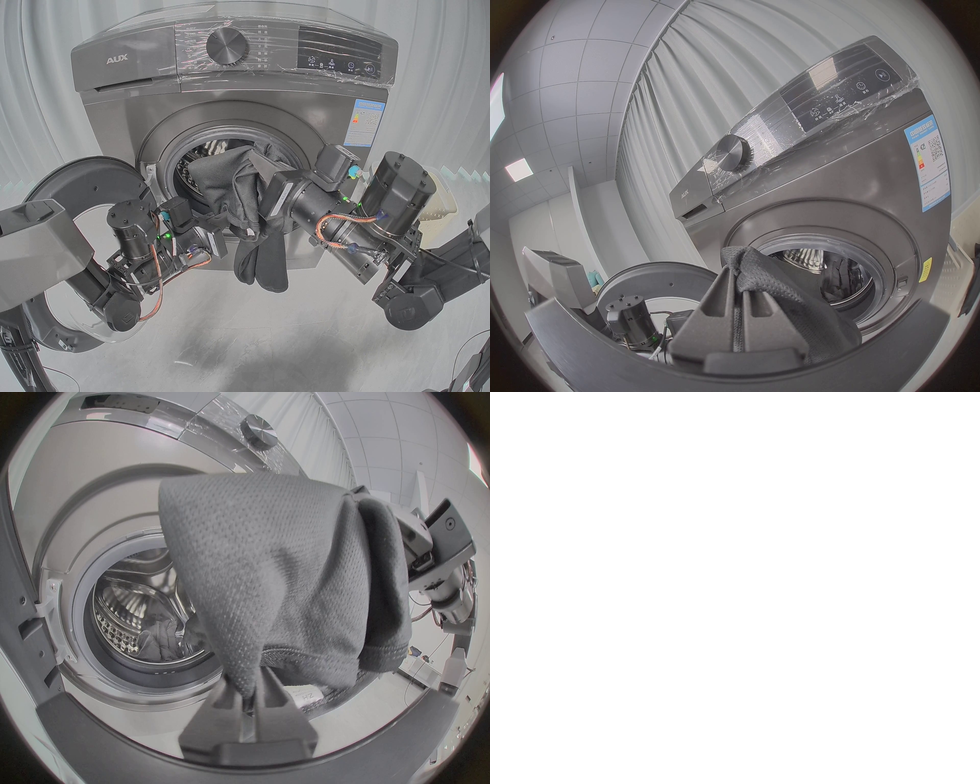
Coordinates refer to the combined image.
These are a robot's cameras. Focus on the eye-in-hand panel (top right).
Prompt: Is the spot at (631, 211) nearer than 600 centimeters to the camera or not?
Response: yep

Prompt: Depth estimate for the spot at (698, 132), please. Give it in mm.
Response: 912 millimeters, roughly.

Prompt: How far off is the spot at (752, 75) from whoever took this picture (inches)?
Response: That's 24 inches.

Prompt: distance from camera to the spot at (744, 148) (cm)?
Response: Roughly 19 centimeters from the viewpoint.

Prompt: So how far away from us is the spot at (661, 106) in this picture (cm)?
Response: Estimated at 109 centimeters.

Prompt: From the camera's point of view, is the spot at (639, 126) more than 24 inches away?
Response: yep

